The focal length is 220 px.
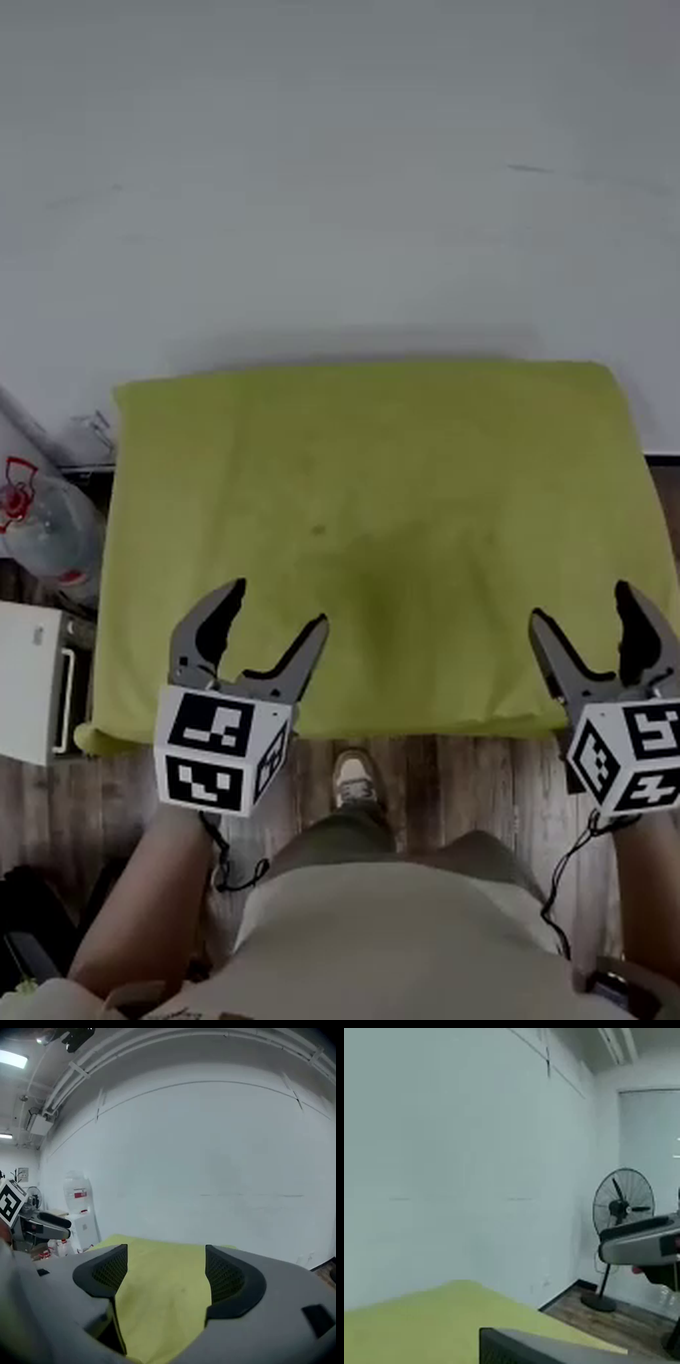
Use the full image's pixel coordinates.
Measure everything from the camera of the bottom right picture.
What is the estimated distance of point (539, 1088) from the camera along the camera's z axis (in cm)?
166.2

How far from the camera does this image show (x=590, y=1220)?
118.34 inches

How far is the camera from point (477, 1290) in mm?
712

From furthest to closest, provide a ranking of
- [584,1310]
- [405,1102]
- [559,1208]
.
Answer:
[584,1310] > [559,1208] > [405,1102]

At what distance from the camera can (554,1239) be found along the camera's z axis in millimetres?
2012

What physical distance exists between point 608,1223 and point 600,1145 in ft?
4.280

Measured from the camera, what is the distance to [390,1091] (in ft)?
2.251

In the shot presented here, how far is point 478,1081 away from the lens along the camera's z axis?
1095 millimetres

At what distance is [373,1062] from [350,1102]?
0.625 ft

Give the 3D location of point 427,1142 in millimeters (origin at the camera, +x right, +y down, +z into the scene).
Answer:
(-319, -225, 839)

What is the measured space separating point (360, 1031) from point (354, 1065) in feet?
0.479

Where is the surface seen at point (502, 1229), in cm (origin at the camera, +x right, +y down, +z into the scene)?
(-5.4, 19.2, 131.2)

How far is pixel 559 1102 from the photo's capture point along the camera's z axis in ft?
6.505

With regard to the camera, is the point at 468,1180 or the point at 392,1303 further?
the point at 468,1180

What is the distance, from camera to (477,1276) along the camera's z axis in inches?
45.40

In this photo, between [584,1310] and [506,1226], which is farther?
[584,1310]

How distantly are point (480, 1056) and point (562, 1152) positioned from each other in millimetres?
1128

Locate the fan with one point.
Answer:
(621, 1205)
